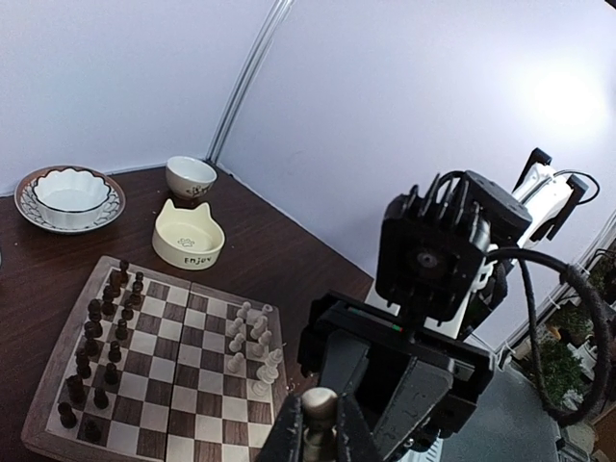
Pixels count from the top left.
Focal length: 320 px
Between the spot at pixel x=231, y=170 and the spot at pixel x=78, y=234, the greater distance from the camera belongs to the spot at pixel x=231, y=170.
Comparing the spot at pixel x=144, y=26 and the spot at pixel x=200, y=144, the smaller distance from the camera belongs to the spot at pixel x=144, y=26.
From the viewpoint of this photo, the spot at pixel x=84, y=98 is 47 cm away.
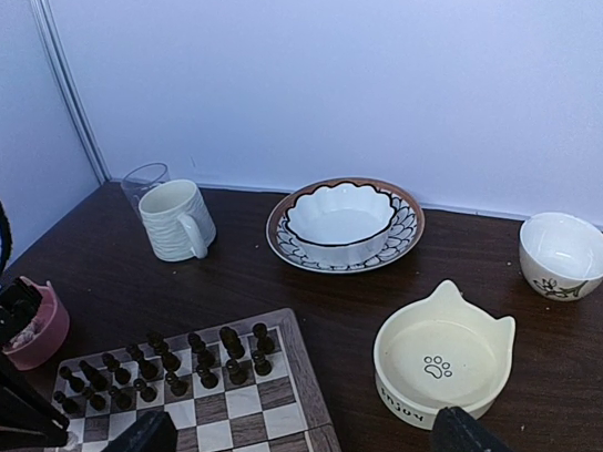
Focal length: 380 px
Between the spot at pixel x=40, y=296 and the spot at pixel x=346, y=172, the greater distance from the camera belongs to the spot at pixel x=346, y=172.
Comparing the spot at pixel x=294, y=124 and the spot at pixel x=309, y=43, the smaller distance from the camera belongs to the spot at pixel x=309, y=43.
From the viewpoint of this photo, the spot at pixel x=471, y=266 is 44 cm away.
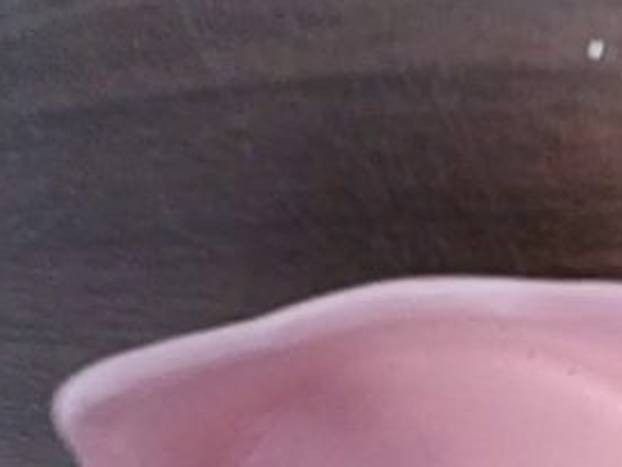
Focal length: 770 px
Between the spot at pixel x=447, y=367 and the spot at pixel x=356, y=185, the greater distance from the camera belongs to the spot at pixel x=356, y=185.
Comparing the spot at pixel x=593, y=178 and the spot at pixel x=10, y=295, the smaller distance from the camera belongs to the spot at pixel x=593, y=178.
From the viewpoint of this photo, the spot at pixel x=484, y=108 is 14 cm away.
